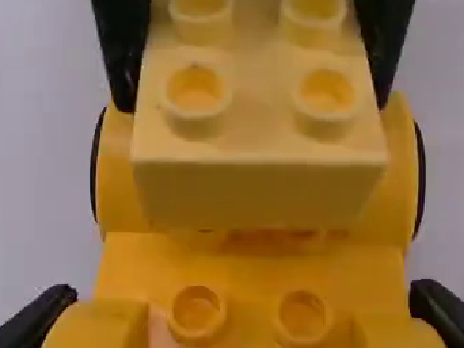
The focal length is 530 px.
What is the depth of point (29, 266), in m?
0.111
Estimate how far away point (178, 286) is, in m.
0.086
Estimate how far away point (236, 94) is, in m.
0.071
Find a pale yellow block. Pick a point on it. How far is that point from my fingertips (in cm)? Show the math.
Where the fingertips would meet: at (247, 313), depth ≈ 9.5 cm
Pale yellow block: at (261, 188), depth ≈ 7.0 cm
Ahead = object depth − fingertip depth = 7.0 − 9.5 = -2.5 cm
Right of the fingertips ≈ 0.2 cm
Down from the fingertips ≈ -2.6 cm
Distance = √(ahead² + right² + down²) = √((-2.5)² + 0.2² + (-2.6)²) = 3.6 cm
